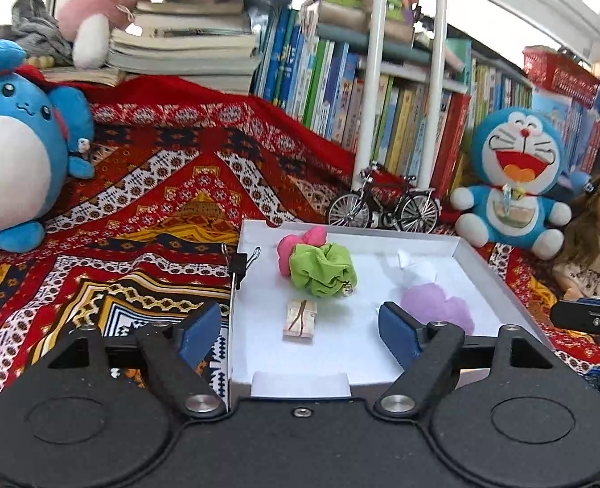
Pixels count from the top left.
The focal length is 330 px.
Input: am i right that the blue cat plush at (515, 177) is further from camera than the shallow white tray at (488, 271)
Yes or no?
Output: yes
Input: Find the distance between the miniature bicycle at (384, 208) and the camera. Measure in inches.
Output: About 18.5 inches.
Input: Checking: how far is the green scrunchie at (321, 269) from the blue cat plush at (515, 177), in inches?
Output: Estimated: 14.8 inches.
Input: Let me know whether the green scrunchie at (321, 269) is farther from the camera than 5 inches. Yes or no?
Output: yes
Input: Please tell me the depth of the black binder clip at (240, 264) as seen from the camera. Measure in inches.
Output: Close to 12.0 inches.
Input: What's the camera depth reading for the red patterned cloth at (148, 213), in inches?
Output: Estimated at 15.9 inches.
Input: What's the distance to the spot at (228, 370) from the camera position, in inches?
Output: Its depth is about 7.9 inches.
